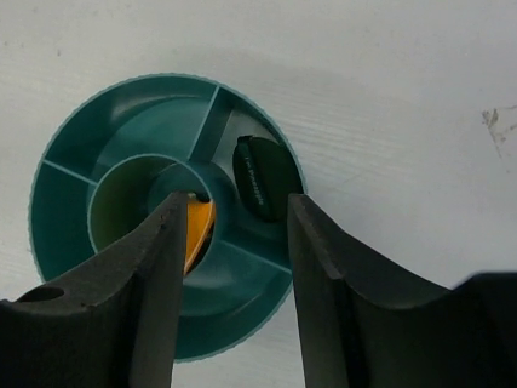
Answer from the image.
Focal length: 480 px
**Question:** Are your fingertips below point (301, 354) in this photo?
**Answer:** No.

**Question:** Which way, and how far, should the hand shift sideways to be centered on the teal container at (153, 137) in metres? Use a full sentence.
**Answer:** The horizontal offset in the image from the tool tip to the teal container is 0.057 m left.

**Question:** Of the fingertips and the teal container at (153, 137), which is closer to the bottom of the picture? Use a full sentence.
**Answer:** The fingertips are closer to the bottom edge than the teal container at (153, 137).

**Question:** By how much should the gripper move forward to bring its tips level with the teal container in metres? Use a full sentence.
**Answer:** The forward offset of the teal container from the gripper's fingertips along the gripper's axis is 0.131 m.

